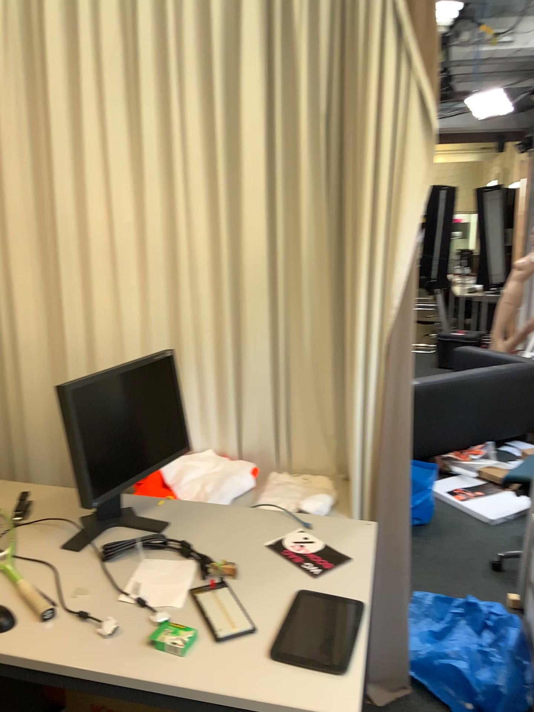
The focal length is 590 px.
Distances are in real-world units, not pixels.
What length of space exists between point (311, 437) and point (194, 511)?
1.87 ft

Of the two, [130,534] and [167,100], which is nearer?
[130,534]

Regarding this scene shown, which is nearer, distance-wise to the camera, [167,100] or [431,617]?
[167,100]

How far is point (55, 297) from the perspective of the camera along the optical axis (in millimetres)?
2266

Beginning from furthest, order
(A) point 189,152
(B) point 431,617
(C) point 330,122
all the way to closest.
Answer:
1. (B) point 431,617
2. (A) point 189,152
3. (C) point 330,122

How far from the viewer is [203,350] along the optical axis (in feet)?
7.53

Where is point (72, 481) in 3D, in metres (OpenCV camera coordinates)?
(-0.59, 0.41, 1.81)

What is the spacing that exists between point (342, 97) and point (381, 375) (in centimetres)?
90

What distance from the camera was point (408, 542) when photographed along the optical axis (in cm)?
317

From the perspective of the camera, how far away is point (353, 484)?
6.66 feet

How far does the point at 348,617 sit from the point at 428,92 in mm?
1509

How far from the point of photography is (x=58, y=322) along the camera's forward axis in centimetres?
229

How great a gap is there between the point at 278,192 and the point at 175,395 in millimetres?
776

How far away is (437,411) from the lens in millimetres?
4121

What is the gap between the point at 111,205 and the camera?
2152mm

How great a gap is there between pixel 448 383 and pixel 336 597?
2.95m

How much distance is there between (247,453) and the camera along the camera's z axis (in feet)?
7.81

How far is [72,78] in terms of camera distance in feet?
6.76

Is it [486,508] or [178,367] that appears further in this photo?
[486,508]

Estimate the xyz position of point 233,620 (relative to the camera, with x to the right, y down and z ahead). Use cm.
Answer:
(-8, 63, 138)

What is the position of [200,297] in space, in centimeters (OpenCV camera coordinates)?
(-25, -19, 222)

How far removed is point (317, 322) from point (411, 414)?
6.88ft

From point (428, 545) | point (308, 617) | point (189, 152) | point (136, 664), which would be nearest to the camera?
point (136, 664)
